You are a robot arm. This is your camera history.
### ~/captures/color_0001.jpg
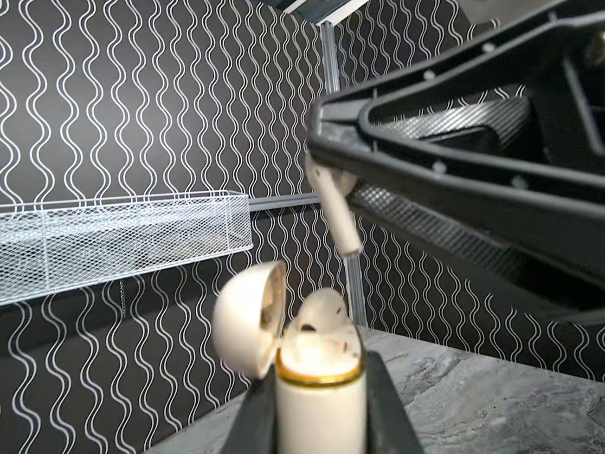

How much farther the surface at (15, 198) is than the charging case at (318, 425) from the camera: 465 mm.
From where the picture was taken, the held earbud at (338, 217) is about 79 mm away.
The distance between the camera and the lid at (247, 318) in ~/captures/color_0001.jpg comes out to 81 mm.
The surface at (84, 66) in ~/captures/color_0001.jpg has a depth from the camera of 594 mm.
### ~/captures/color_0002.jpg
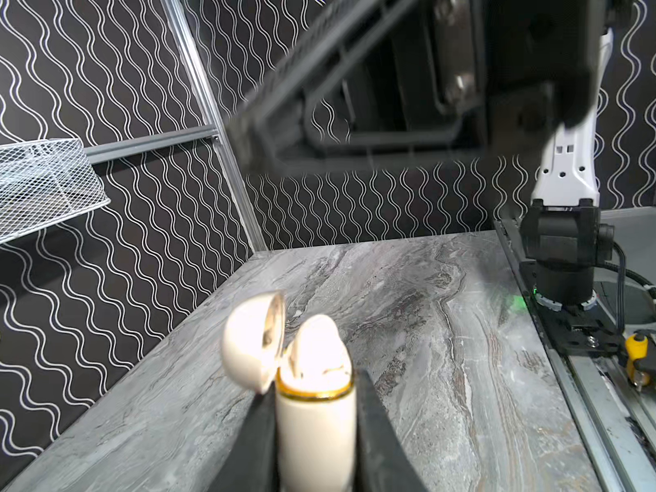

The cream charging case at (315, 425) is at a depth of 67 mm.
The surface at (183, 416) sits 432 mm from the camera.
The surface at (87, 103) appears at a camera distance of 555 mm.
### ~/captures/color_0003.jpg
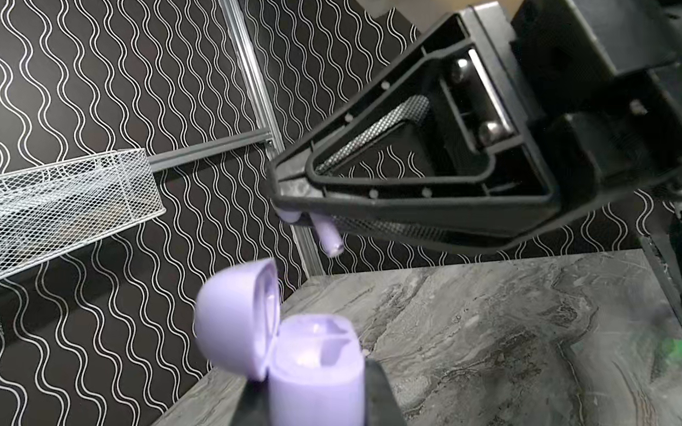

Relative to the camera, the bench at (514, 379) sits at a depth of 475 mm.
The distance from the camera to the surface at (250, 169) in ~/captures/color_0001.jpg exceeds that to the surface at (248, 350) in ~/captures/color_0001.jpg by 750 mm.
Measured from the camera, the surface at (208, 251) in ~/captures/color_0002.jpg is 813 mm away.
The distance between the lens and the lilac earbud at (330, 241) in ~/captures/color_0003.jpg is 118 mm.
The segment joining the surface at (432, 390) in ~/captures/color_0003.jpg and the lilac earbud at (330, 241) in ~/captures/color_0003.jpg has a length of 447 mm.
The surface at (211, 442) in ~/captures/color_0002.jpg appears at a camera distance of 382 mm.
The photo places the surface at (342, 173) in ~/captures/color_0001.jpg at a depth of 79 mm.
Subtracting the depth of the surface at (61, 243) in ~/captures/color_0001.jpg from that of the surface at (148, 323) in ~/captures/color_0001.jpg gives 216 mm.
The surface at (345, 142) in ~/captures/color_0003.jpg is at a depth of 120 mm.
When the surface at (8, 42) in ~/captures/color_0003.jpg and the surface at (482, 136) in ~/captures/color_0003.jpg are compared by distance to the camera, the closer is the surface at (482, 136) in ~/captures/color_0003.jpg.
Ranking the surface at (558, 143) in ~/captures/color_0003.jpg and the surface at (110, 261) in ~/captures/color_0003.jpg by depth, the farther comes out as the surface at (110, 261) in ~/captures/color_0003.jpg.
